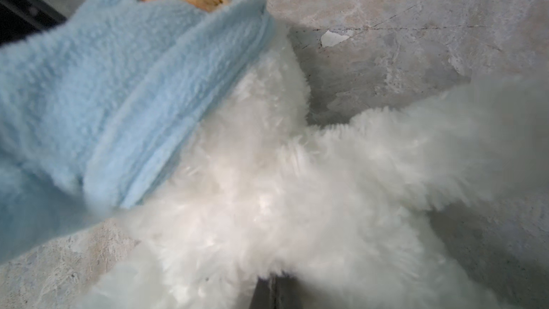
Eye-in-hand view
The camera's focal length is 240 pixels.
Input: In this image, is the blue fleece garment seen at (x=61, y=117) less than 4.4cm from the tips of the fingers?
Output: no
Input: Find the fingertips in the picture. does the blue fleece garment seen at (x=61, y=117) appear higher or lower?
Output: higher
